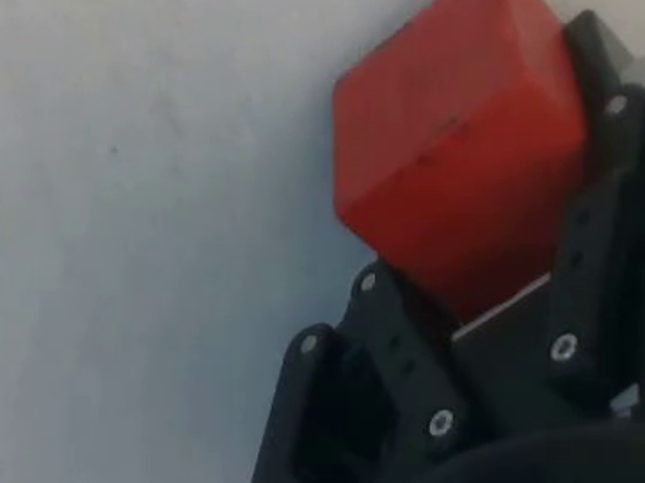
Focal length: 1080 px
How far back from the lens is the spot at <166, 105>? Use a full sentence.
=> From where the picture was taken, the spot at <166, 105> is about 267 mm away.
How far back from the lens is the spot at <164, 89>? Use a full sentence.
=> From where the picture was taken, the spot at <164, 89> is about 264 mm away.
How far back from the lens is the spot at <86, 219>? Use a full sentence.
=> From where the picture was taken, the spot at <86, 219> is about 283 mm away.
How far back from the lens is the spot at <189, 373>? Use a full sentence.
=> From where the picture was taken, the spot at <189, 373> is about 316 mm away.
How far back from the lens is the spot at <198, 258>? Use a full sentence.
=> From where the picture was taken, the spot at <198, 258> is about 293 mm away.
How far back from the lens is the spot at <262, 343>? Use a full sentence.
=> From where the picture was taken, the spot at <262, 343> is about 311 mm away.
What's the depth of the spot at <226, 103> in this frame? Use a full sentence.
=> From the lens, the spot at <226, 103> is about 267 mm away.
